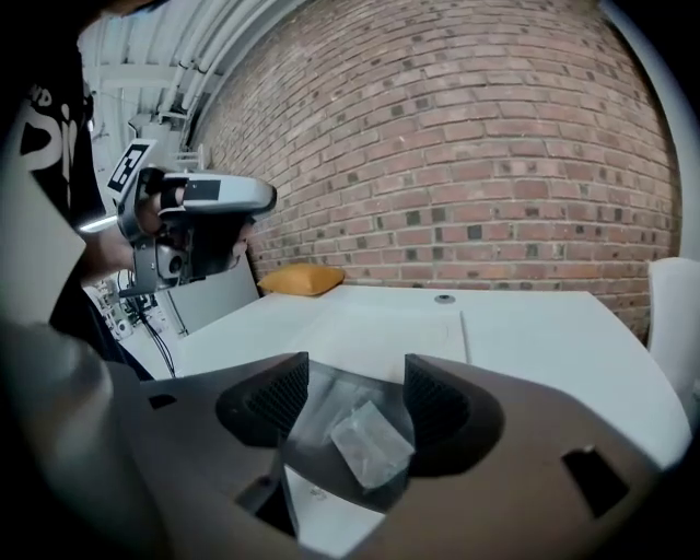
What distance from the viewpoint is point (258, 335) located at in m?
0.413

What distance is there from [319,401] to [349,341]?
9.9 cm

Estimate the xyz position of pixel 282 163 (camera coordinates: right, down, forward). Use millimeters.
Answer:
(-330, -528, 644)

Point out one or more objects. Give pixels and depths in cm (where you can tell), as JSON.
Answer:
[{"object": "orange cushion", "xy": [301, 279], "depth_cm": 56.3}, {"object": "container", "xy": [318, 404], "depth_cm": 19.7}, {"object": "small clear package", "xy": [372, 447]}]

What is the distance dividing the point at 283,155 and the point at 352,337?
820mm

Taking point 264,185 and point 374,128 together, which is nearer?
point 264,185

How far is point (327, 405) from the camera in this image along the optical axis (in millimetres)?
194

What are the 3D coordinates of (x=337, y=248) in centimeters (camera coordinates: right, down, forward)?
(-6.6, -11.4, 65.8)

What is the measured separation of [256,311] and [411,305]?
0.558 meters

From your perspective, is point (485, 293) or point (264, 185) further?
point (485, 293)

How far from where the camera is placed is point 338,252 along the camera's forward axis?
66.2 centimetres

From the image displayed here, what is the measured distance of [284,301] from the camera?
62.8 cm

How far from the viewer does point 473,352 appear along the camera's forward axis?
0.786 ft

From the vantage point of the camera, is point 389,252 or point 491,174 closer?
point 491,174

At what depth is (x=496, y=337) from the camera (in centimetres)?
25.2

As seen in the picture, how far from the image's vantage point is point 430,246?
0.479 metres

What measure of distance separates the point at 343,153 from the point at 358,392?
0.670 m

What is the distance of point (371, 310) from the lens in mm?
298
